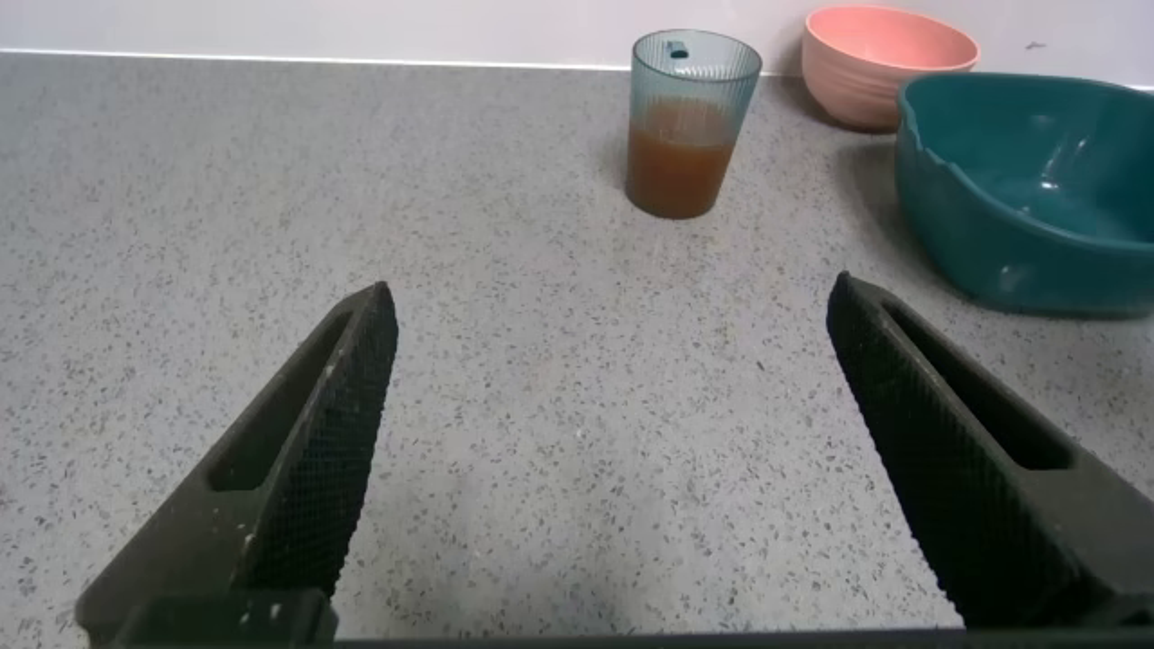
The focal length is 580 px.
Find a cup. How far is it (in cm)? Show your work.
Pixel: (695, 123)
Edges: (629, 118), (741, 130)
Apparent size = √((741 - 629)² + (130 - 118)²) = 113 px
Real size ≈ 7.5 cm
Depth = focal length × real size / apparent size = 580 × 7.5 / 113 = 38.5 cm
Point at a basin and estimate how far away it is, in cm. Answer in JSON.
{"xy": [1035, 190], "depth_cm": 46.5}
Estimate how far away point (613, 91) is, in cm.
58.4
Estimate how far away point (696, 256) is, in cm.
40.3
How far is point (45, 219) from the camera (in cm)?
40.6
